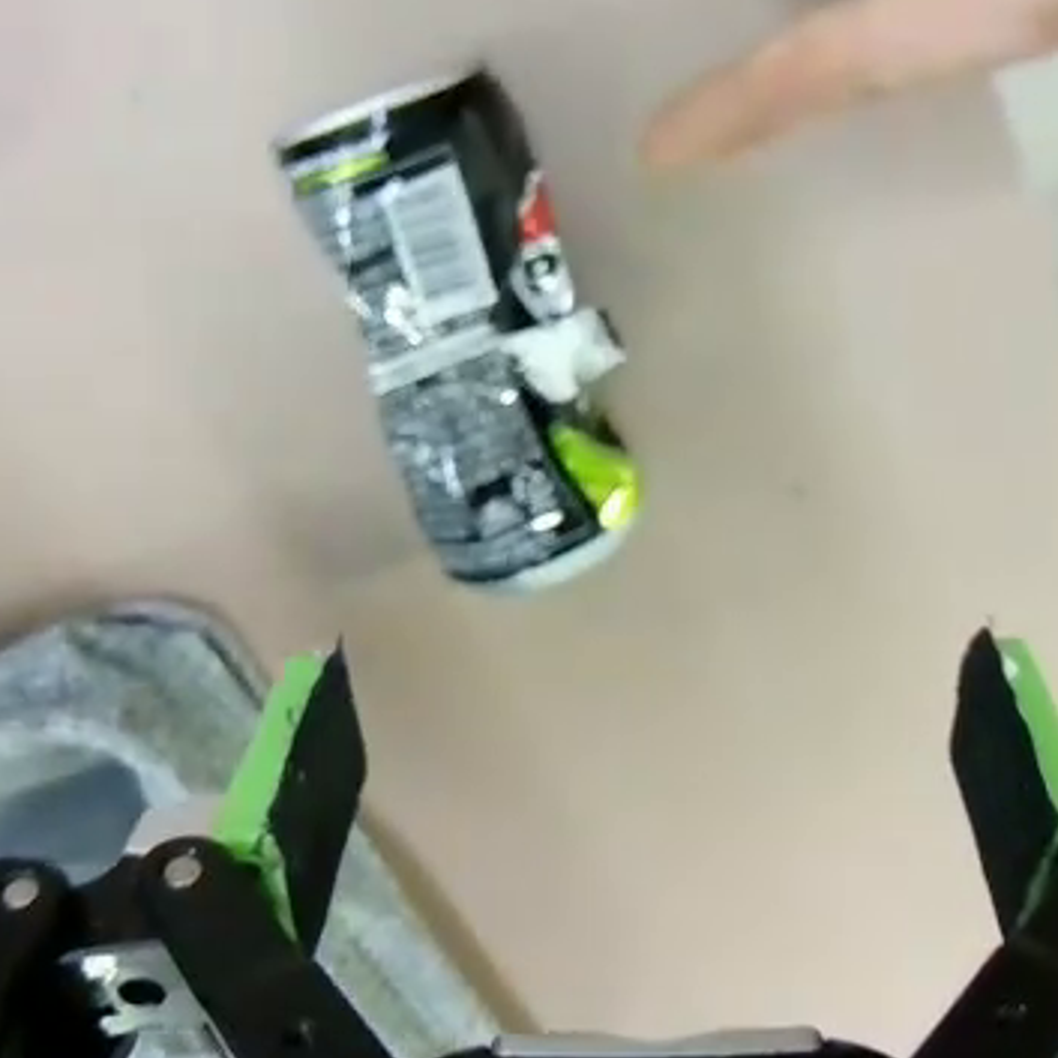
What size is the crushed dark-silver can along its longest edge?
Answer:
10.8 cm
